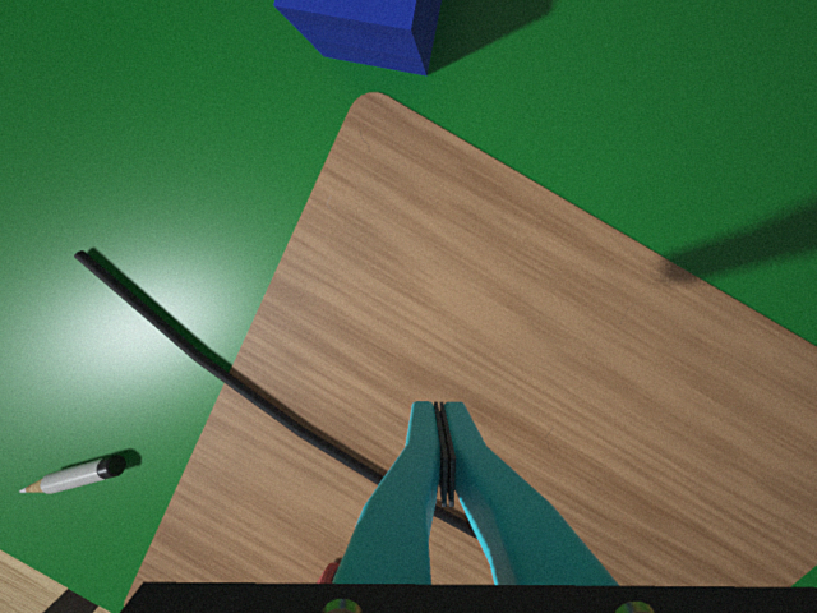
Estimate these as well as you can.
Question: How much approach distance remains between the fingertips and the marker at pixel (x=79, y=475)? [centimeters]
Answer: roughly 12.3 centimeters

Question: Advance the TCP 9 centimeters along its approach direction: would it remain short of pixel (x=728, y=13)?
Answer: no

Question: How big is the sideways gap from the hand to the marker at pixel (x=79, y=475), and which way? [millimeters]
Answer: 220 millimeters to the left

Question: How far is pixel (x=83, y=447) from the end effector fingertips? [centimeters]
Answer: roughly 27.8 centimeters

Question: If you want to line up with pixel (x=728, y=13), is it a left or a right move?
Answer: right

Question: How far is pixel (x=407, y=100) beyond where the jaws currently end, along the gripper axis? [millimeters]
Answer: roughly 86 millimeters

